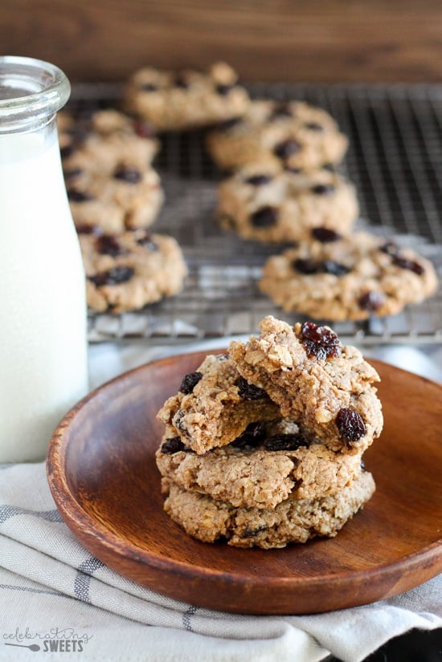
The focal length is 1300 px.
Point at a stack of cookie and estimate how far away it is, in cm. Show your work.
Position in the image: (270, 438)
Opposite edges: (185, 530), (355, 350)
Apparent span = √((355 - 185)² + (530 - 350)²) = 248 px
Physical span ≈ 8.0 cm
Depth = focal length × physical span / apparent span = 1300 × 8.0 / 248 = 41.9 cm
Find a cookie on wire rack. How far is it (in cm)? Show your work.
Position in the image: (286, 203)
Opposite edges: (218, 201), (357, 205)
Apparent span = √((357 - 218)² + (205 - 201)²) = 139 px
Physical span ≈ 6.6 cm
Depth = focal length × physical span / apparent span = 1300 × 6.6 / 139 = 61.7 cm
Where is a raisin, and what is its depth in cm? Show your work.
Position in the image: (112, 276)
Opposite edges: (90, 280), (134, 271)
Apparent span = √((134 - 90)² + (280 - 271)²) = 45 px
Physical span ≈ 1.9 cm
Depth = focal length × physical span / apparent span = 1300 × 1.9 / 45 = 54.9 cm
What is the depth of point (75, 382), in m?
0.48
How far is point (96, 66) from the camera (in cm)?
72.2
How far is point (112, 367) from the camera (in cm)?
53.4
